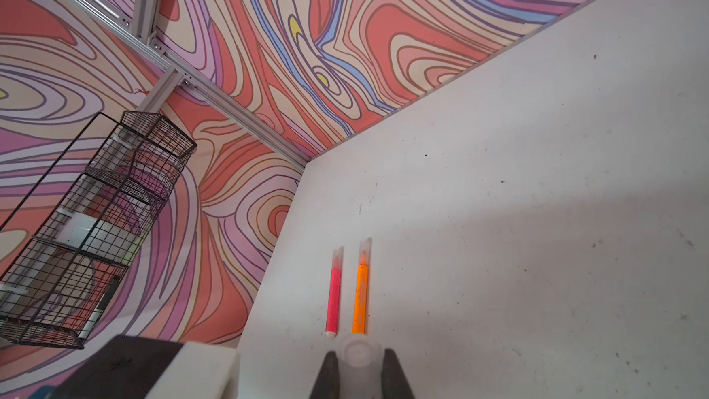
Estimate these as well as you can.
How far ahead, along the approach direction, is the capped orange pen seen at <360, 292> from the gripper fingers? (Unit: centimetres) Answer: 22.9 cm.
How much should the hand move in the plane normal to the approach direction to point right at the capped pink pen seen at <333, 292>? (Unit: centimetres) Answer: 3.1 cm left, 21.0 cm down.
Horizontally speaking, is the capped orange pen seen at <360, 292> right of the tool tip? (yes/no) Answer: Yes.
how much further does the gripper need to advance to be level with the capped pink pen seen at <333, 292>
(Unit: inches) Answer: 10.4 in.
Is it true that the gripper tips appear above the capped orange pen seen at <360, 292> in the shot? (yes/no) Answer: No.
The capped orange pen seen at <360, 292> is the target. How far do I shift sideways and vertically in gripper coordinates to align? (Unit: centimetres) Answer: 1.0 cm right, 17.9 cm down.
